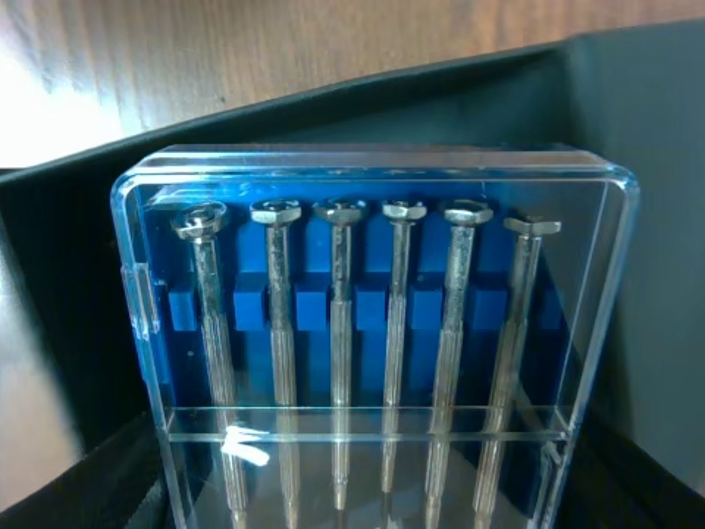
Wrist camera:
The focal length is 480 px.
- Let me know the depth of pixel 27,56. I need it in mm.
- 186 millimetres.
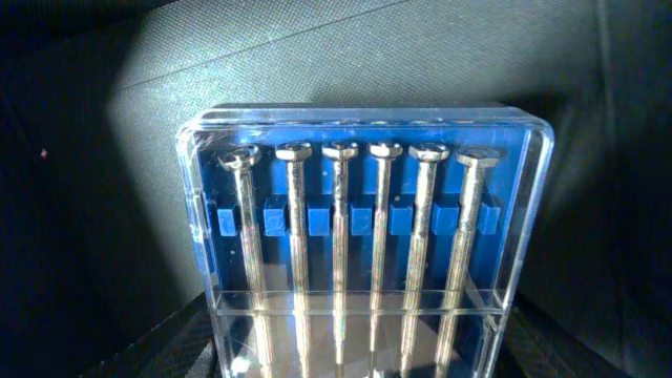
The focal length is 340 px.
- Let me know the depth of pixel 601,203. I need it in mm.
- 107 millimetres.
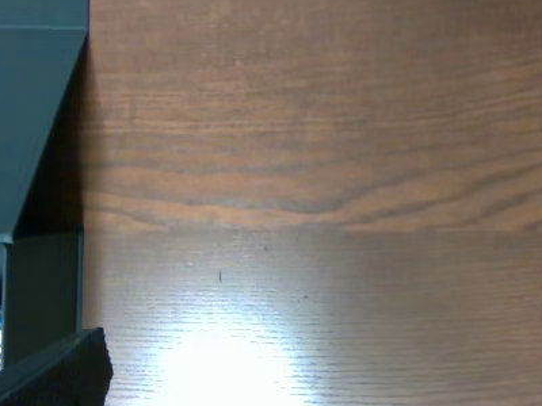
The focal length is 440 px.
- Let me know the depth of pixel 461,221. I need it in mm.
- 333 millimetres.
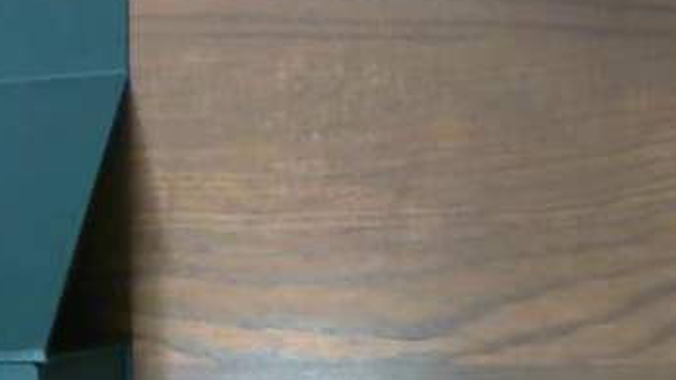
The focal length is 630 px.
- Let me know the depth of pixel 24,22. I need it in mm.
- 434 millimetres.
